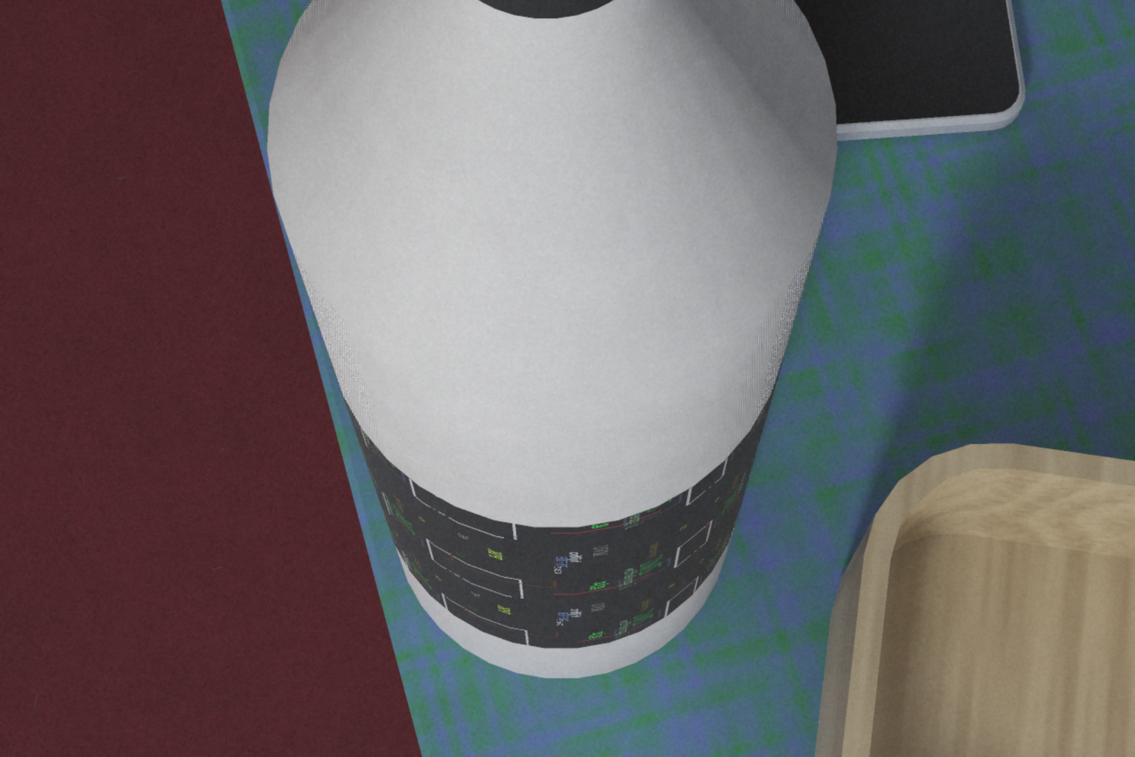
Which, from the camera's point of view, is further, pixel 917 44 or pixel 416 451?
pixel 917 44

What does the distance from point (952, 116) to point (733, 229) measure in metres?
0.286

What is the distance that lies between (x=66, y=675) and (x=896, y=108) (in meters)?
0.992

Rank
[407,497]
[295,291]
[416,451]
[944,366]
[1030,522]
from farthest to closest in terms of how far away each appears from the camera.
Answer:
[295,291] > [944,366] > [1030,522] > [407,497] > [416,451]

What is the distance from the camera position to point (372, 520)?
540 millimetres

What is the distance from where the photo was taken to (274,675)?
1416 millimetres

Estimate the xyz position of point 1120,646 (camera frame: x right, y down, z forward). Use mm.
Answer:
(140, 68, 526)

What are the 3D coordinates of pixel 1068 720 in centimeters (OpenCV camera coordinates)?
(12.6, 8.6, 52.0)

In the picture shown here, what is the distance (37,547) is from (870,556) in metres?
1.071

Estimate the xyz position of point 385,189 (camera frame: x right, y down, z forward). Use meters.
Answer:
(-0.026, -0.027, 0.291)

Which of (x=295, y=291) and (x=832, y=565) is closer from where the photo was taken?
(x=832, y=565)

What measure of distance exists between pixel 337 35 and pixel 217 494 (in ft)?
3.891

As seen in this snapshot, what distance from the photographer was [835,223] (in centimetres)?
56.6

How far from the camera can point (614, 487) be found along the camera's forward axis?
14.10 inches

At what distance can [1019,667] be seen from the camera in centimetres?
52.4

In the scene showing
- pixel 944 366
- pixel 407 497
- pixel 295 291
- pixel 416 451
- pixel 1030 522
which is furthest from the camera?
pixel 295 291

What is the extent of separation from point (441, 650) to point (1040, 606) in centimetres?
15.3

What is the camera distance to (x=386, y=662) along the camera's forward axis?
1419 millimetres

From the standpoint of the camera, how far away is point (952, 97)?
1.866 feet

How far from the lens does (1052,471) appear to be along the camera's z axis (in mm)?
477

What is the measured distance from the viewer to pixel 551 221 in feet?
0.929

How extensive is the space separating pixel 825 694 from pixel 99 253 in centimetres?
109.3

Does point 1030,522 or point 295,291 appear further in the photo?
point 295,291
